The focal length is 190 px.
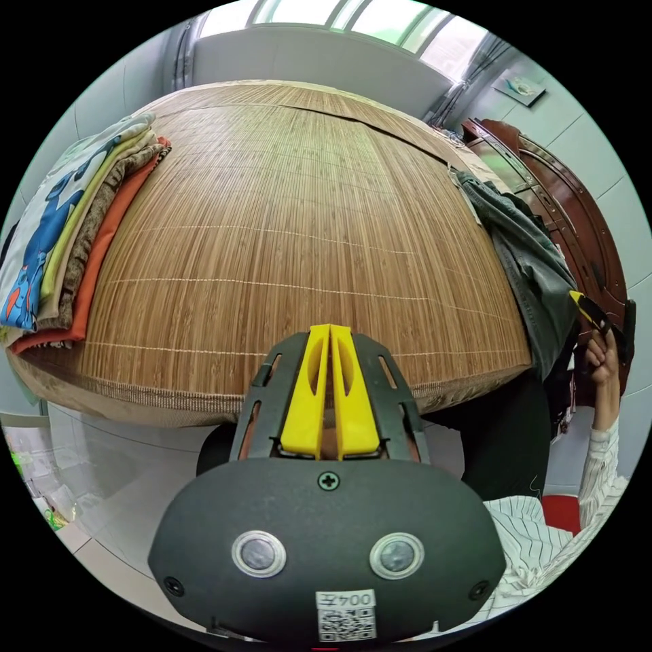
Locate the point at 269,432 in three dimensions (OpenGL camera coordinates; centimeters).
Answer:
(-2.2, -3.7, -6.3)

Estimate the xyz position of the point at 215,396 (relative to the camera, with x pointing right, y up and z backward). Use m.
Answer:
(-0.098, -0.057, -0.145)

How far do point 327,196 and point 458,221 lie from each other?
35.8cm

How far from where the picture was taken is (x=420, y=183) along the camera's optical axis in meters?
0.370

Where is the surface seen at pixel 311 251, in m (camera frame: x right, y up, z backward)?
(-0.019, 0.095, -0.215)

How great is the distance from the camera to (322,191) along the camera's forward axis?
25.4 cm

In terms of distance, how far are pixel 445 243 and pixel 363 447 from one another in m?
0.394

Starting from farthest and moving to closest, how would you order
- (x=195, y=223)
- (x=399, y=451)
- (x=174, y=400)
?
(x=195, y=223)
(x=174, y=400)
(x=399, y=451)

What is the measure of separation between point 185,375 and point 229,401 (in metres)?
0.047

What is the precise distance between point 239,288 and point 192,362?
0.085m

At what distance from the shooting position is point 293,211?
22.4 cm

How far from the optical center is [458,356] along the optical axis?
0.237 metres

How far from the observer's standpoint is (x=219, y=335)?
161 mm

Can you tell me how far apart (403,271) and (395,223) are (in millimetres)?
99

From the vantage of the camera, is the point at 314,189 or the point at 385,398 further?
the point at 314,189

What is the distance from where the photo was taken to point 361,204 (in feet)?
0.880

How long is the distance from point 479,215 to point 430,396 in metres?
0.609

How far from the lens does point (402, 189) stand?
1.057ft

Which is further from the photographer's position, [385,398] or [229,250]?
[229,250]

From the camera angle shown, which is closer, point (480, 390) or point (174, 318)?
point (174, 318)

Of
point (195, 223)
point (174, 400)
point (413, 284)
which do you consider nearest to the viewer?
point (174, 400)

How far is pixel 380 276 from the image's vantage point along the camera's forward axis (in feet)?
0.768

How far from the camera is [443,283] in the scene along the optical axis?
269mm
